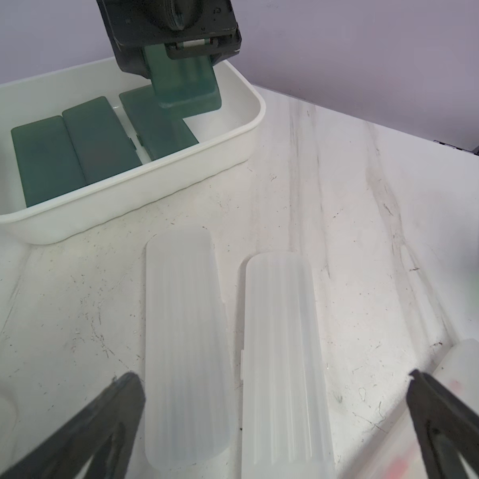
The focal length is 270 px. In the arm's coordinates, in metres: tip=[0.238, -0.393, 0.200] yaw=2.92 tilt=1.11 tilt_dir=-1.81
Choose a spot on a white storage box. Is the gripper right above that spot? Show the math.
White storage box: at (111, 183)
Spot straight below the gripper: (275, 424)
Offset right in the picture ≈ -0.179 m
Offset up in the picture ≈ 0.200 m
Picture right, in the arm's axes = (cos(yaw), sin(yaw)) = (cos(2.92), sin(2.92)) = (-0.976, 0.220)
Picture up, in the arm's axes = (-sin(yaw), cos(yaw)) = (-0.220, -0.976)
Move = offset right × picture right + offset up × picture up = -0.179 × (-0.976, 0.220) + 0.200 × (-0.220, -0.976) = (0.131, -0.235) m
Goal = tip + move = (0.238, -0.393) + (0.131, -0.235) = (0.369, -0.628) m
Distance to move = √(0.131² + (-0.235)²) = 0.269 m
Lined up (within 0.02 m)? 0.269 ≥ 0.02, so no
